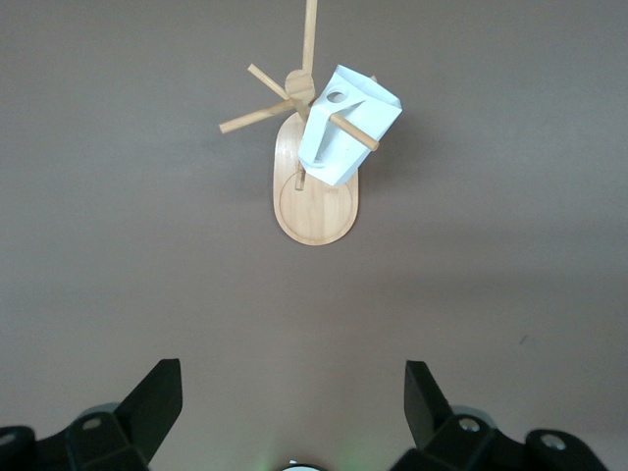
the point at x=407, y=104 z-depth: 60 cm
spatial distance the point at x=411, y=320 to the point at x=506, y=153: 31 cm
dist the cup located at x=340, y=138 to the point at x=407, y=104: 28 cm
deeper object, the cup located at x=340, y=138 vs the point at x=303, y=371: the point at x=303, y=371
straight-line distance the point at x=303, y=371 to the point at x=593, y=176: 58 cm
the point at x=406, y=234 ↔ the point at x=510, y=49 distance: 32 cm
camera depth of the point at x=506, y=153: 60 cm
